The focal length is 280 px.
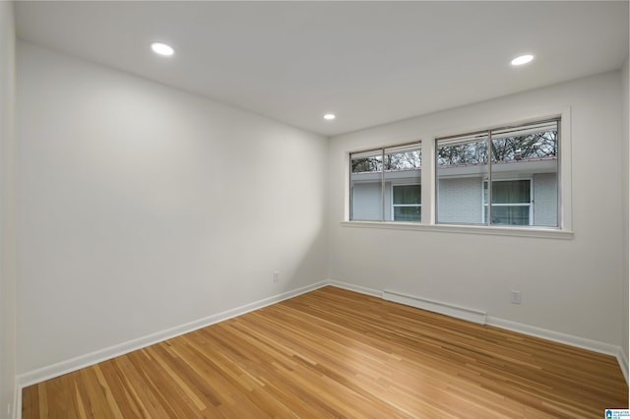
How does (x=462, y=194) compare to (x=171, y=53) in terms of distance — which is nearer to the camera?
(x=171, y=53)

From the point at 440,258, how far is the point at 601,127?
6.57ft

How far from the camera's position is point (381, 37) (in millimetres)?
2027

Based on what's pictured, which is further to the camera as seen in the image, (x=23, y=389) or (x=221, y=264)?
(x=221, y=264)

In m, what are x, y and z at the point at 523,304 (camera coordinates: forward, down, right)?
(2.96, 1.02, 2.23)

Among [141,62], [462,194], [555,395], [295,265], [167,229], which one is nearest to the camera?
[555,395]

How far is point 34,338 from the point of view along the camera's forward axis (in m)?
2.10

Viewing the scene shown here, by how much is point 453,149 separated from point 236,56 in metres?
2.87

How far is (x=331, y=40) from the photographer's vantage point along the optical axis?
6.76 ft

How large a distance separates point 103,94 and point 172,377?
2454 mm

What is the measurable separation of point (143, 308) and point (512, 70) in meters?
4.09

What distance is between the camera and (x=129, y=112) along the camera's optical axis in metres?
2.57

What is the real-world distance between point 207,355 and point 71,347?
106 centimetres

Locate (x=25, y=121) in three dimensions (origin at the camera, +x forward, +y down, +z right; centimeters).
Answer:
(205, -65, -215)

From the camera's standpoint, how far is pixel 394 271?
3.98 metres

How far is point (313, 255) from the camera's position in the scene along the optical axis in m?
4.57

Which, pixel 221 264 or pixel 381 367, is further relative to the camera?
pixel 221 264

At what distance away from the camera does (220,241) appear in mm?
3279

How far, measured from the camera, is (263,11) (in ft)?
5.76

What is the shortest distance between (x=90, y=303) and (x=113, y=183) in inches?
41.2

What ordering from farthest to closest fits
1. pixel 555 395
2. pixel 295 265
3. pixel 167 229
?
pixel 295 265 > pixel 167 229 > pixel 555 395

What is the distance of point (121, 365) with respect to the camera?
2340mm

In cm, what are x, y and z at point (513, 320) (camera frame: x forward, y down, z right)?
(303, 121, 217)
